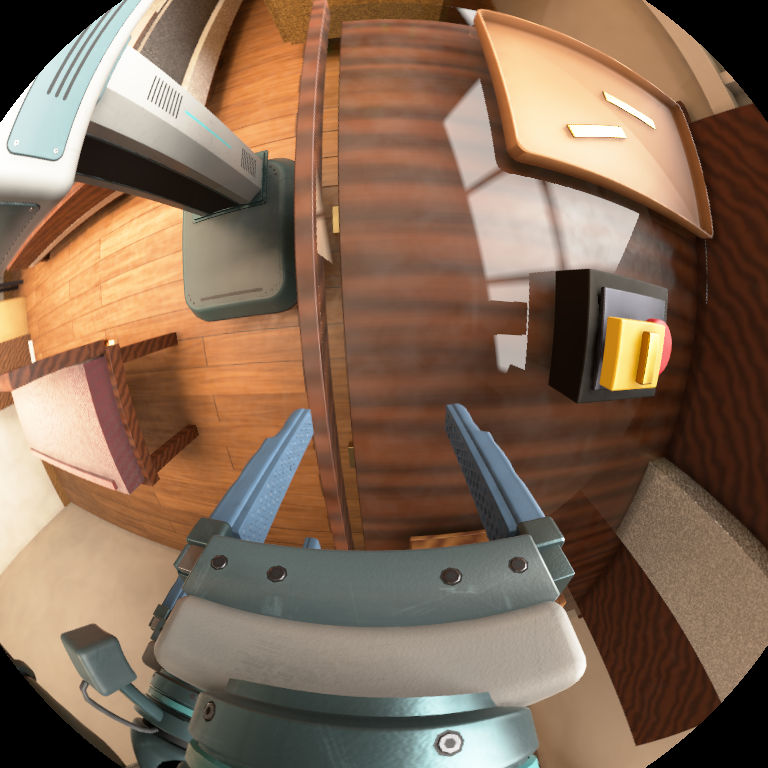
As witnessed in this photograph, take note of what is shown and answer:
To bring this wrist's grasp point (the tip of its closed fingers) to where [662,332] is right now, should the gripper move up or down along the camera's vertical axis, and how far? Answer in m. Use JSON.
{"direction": "up", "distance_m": 0.060}

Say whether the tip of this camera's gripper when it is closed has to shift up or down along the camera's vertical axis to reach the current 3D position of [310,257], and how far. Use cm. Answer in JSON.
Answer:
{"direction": "up", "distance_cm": 14.2}

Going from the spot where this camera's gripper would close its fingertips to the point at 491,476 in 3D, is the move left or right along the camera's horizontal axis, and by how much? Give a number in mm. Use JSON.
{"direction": "right", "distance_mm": 43}

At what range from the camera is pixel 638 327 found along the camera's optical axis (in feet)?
0.439

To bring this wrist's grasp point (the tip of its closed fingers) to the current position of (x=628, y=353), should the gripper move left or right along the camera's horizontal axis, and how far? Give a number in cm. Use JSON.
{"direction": "right", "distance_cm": 17.1}

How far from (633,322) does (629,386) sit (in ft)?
0.152

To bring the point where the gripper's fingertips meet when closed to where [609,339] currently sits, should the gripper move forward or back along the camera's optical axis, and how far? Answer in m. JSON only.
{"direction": "back", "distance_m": 0.020}

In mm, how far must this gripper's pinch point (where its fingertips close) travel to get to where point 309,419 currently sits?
41

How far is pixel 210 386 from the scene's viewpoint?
1141mm

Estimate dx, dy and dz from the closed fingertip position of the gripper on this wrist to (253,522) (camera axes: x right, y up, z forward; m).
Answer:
(-0.041, -0.026, -0.086)

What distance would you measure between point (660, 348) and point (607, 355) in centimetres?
5.7

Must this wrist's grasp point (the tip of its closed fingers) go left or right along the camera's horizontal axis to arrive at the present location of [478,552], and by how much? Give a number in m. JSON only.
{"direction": "right", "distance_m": 0.025}

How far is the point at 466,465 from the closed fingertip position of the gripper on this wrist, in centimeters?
6.6

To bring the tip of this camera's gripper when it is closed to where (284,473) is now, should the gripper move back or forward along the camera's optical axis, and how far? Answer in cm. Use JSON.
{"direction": "back", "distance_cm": 5.3}

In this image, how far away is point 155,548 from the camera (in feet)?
5.034

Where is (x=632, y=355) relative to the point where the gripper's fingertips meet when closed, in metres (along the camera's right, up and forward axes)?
(0.176, 0.041, -0.027)

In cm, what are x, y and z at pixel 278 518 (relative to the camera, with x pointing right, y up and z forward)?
(-59.8, -76.2, 138.4)

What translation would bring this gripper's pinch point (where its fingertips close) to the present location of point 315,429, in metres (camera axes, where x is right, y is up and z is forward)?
(-0.072, -0.029, 0.132)

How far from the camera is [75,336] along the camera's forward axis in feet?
3.406

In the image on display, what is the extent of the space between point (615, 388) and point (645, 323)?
5.4cm
